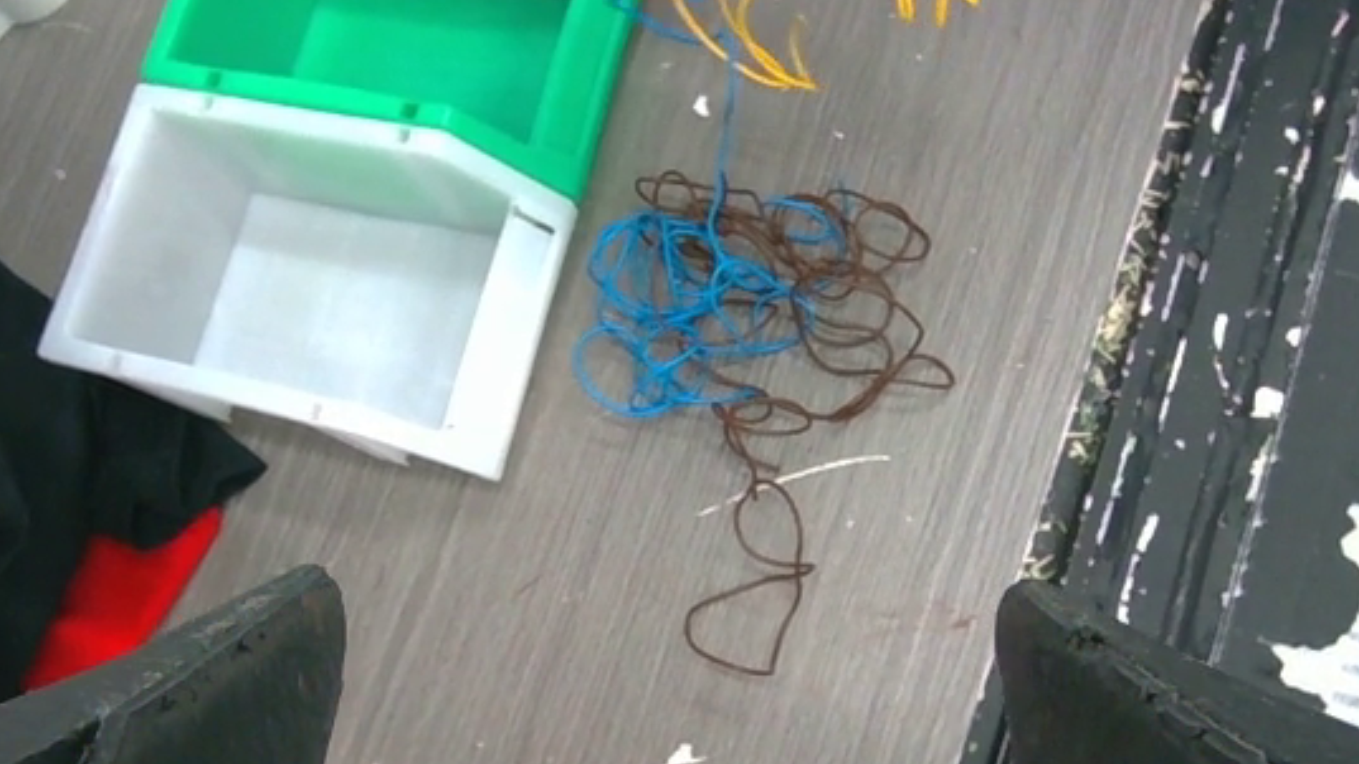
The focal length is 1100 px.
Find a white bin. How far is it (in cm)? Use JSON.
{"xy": [322, 256], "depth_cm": 50.1}
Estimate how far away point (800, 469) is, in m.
0.44
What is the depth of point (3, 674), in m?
0.44
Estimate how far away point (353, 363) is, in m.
0.49
